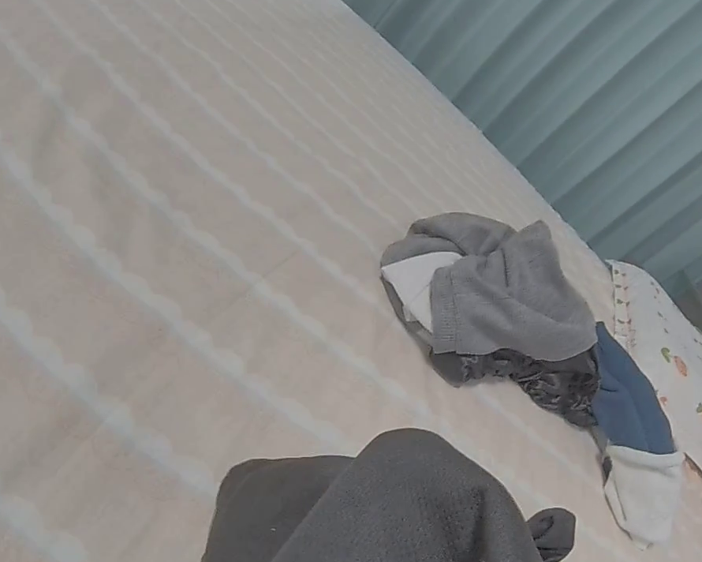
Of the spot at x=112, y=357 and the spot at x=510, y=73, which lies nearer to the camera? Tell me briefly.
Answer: The spot at x=112, y=357, it seems.
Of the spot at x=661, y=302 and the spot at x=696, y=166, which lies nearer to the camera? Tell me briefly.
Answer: The spot at x=661, y=302, it seems.
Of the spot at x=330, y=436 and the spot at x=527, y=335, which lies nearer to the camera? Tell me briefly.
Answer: The spot at x=330, y=436, it seems.
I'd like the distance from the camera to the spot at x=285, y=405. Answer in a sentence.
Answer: The spot at x=285, y=405 sits about 28.8 cm away.
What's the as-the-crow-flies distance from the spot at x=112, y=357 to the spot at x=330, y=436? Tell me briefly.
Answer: 15.4 cm
